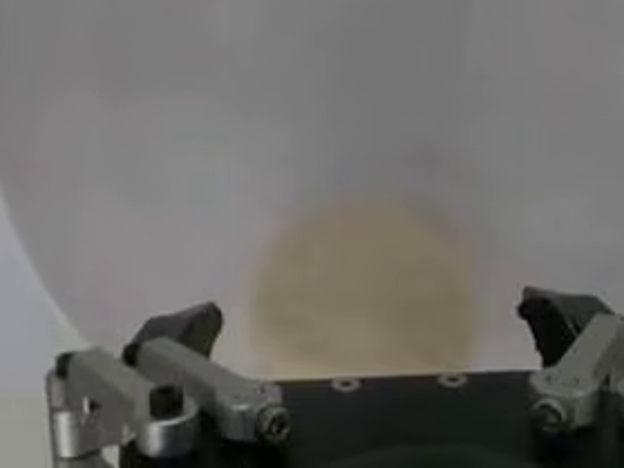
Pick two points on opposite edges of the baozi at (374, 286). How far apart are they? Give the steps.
True span ≈ 8.1 cm
Edges: (254, 292), (470, 283)
Span in the image = sqrt((470 - 254)^2 + (292 - 283)^2) = 216 px
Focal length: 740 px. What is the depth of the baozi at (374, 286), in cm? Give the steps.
Depth = focal length * true span / span in the image = 740 * 8.1 / 216 = 27.8 cm
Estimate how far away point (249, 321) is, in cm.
27.0
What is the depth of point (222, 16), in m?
0.27
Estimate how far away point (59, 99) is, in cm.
26.7
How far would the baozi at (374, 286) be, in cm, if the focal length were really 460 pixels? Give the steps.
Depth = focal length * true span / span in the image = 460 * 8.1 / 216 = 17.2 cm
